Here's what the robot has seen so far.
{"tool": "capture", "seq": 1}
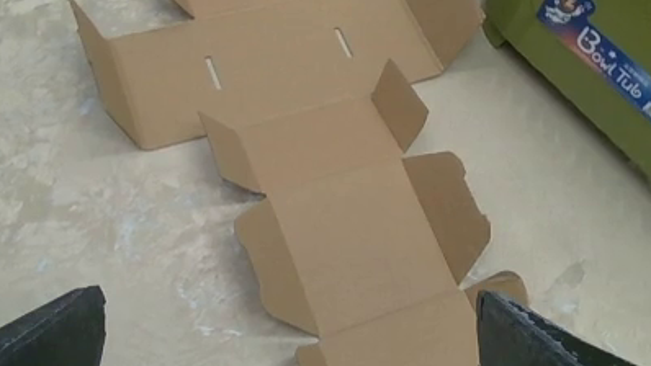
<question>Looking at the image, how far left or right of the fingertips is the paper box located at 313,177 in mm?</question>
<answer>3 millimeters to the right.</answer>
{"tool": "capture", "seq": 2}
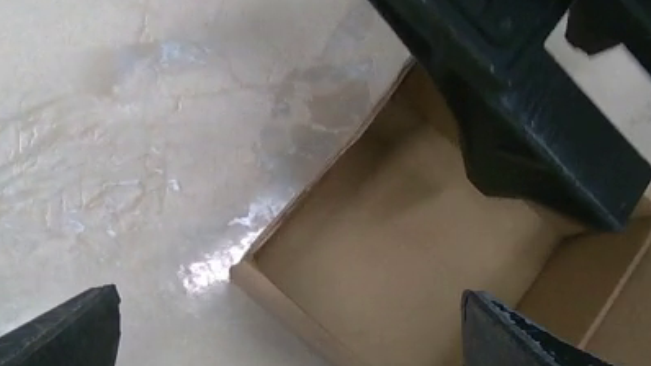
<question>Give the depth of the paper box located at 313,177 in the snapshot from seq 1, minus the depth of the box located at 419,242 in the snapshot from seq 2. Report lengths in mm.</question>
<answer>176 millimeters.</answer>
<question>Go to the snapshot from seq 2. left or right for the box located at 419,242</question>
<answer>Right.</answer>
